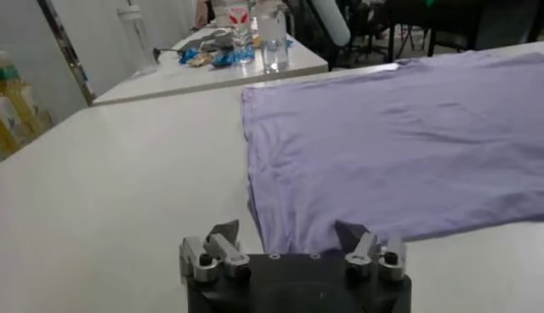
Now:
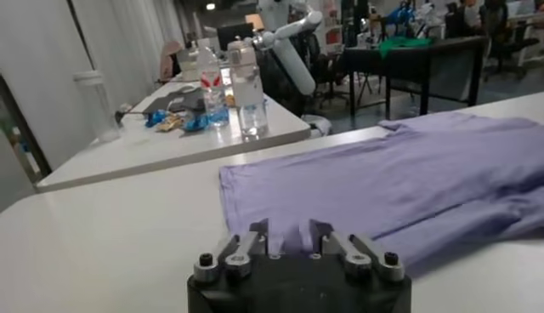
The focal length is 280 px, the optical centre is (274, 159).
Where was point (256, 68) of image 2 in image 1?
[280, 4]
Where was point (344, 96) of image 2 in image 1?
[383, 51]
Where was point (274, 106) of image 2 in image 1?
[299, 47]
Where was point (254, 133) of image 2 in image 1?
[275, 67]
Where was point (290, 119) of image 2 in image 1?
[309, 56]
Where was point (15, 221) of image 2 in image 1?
[78, 124]
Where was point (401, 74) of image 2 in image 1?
[448, 25]
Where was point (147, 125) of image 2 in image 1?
[180, 61]
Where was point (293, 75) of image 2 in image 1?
[328, 23]
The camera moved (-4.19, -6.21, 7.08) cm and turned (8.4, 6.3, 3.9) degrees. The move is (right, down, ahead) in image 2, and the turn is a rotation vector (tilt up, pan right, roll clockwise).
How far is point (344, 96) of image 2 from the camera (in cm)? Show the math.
Match in image 1: (383, 51)
Lens distortion: small
Without the rotation = (383, 51) rotated by (-8.4, -6.3, -3.9) degrees = (339, 93)
Shift in x = 339 - 344 = -5 px, too small to triangulate
Depth by eye ≈ 352.5 cm
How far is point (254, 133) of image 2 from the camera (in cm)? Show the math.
Match in image 1: (275, 67)
Lens distortion: small
Without the rotation = (275, 67) rotated by (-8.4, -6.3, -3.9) degrees = (240, 111)
Shift in y = 111 - 133 = -22 px
Pixels from centre = 111 - 159 = -48 px
Depth = (focal length × move down - pixels from centre × move ahead) / shift = (280 × (-6.21) - (-48) × 7.08) / (-22) = (-1738.8 - (-339.84)) / (-22) = -1398.96 / (-22) = 63.6 cm
